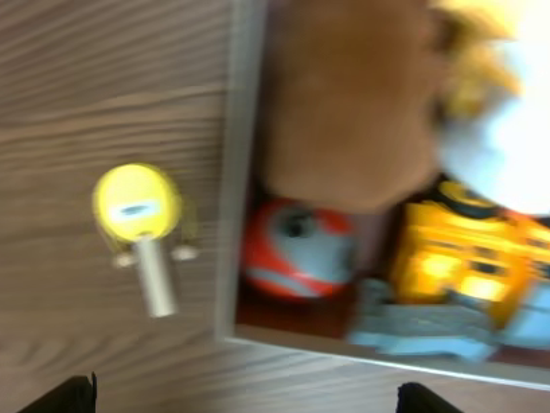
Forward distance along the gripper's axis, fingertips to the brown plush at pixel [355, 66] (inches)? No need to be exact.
4 in from the fingertips.
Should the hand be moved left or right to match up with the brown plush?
Confirmed: right.
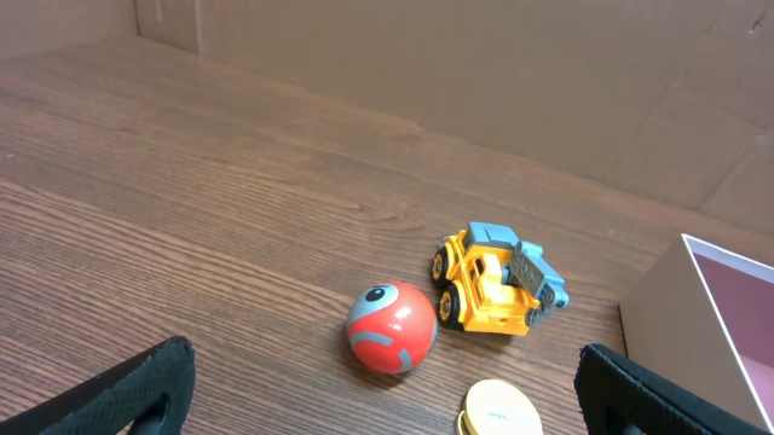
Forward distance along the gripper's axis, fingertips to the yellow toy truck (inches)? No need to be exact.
6 in from the fingertips.
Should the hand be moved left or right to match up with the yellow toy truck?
Confirmed: right.
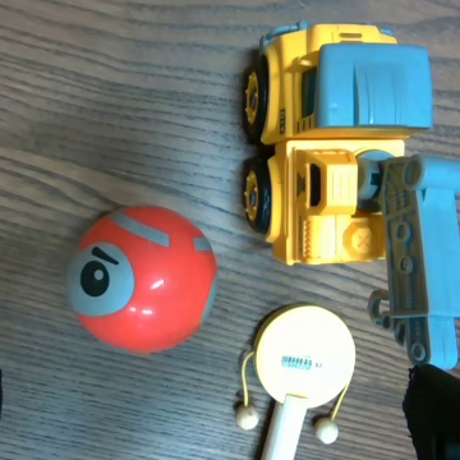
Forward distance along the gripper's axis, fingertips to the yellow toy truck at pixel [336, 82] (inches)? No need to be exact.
3 in from the fingertips.
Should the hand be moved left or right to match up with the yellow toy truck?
Confirmed: right.
